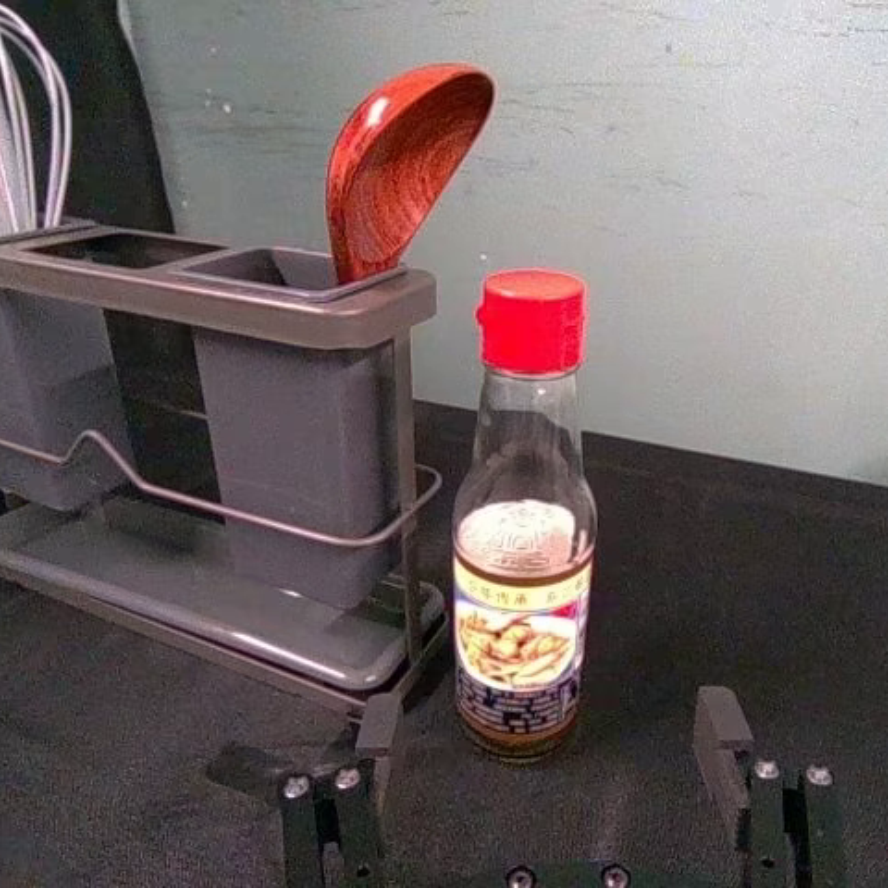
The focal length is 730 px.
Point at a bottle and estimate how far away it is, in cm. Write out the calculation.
Position in the image: (528, 539)
Endpoints: (454, 512), (596, 512)
Span in pixels = 596 - 454 = 142 px
Actual span: about 4.6 cm
Distance = focal length * actual span / span in pixels = 730 * 4.6 / 142 = 23.6 cm
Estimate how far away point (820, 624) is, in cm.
35.3
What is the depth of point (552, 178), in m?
0.751
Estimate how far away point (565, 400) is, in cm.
21.6
